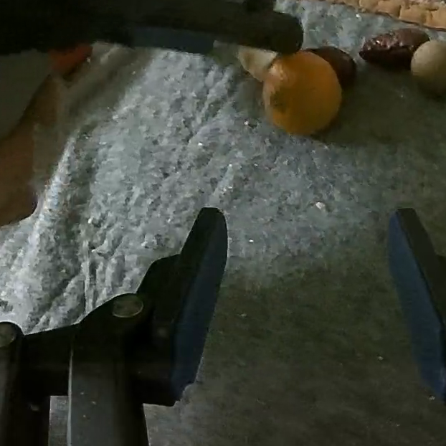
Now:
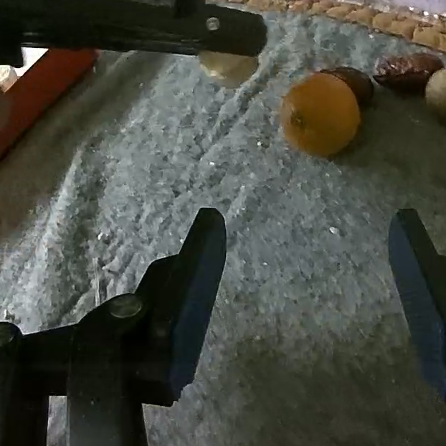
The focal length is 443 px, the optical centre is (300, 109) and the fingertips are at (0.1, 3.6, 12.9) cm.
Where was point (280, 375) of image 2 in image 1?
[263, 354]
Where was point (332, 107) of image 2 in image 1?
[314, 85]
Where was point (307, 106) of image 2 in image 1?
[288, 85]
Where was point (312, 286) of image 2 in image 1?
[298, 262]
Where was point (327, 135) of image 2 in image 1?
[311, 113]
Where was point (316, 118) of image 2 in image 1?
[298, 97]
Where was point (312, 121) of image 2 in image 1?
[294, 100]
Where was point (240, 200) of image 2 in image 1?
[227, 179]
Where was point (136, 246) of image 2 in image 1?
[125, 228]
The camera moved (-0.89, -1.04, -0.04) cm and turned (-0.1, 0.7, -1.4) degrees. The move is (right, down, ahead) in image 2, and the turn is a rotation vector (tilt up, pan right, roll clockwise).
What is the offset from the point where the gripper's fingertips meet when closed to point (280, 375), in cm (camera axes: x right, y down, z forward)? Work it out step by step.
Match in image 1: (263, 354)
Lens distortion: too large to triangulate
Estimated depth ≈ 13.6 cm
Right of the camera ≈ -0.7 cm
Down from the camera ≈ 9.4 cm
Offset = (right, down, depth) - fingertips = (-0.7, 9.4, 13.6) - (0.1, 3.6, 12.9) = (-0.8, 5.8, 0.7) cm
Is that point where the fingertips would close? no
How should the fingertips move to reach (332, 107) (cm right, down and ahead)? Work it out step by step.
Match in image 1: (314, 85)
Lens distortion: small
With the camera's turn undone = (314, 85) rotated by (0.1, -0.7, 1.4) degrees = (309, 85)
Disparity in x = 309 - 332 = -23 px
Pixels from centre = 309 - 300 = 9 px
Depth = (focal length * move right - pixels from centre * move ahead) / disparity = (443 * (-0.89) - 9 * (-0.04)) / (-23) = (-394.27 - (-0.36)) / (-23) = -393.91 / (-23) = 17.1 cm
Right of the camera = (x - centre x) * depth / focal length = (332 - 300) * 17.1 / 443 = 1.2 cm
Down from the camera = (y - centre y) * depth / focal length = (107 - 109) * 17.1 / 443 = -0.1 cm
Offset = (right, down, depth) - fingertips = (1.2, -0.1, 17.1) - (0.1, 3.6, 12.9) = (1.1, -3.7, 4.2) cm
Is that point where the fingertips would close? no
